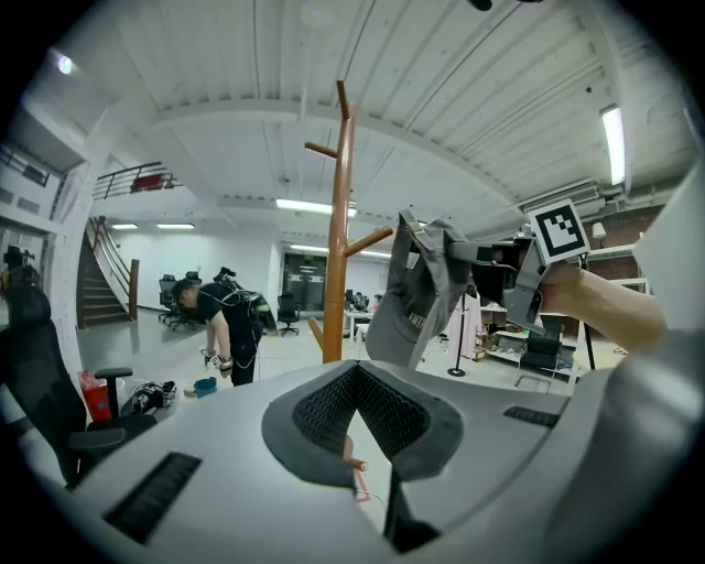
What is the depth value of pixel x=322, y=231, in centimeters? 444.9 centimeters
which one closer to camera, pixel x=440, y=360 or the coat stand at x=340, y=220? The coat stand at x=340, y=220
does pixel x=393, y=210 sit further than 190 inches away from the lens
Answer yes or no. No
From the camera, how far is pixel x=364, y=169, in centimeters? 197.9 centimeters
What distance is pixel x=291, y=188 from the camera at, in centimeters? 244.6 centimeters
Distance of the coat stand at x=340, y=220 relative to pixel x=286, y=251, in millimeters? 5452 millimeters
